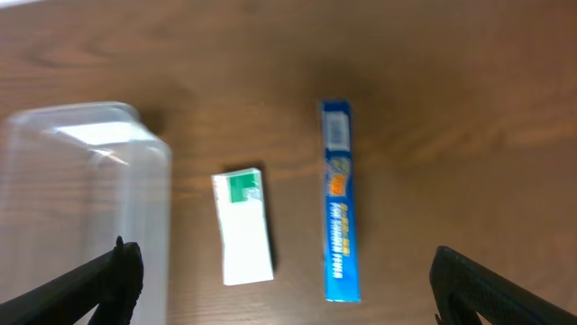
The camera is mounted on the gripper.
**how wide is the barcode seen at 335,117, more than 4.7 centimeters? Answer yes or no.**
No

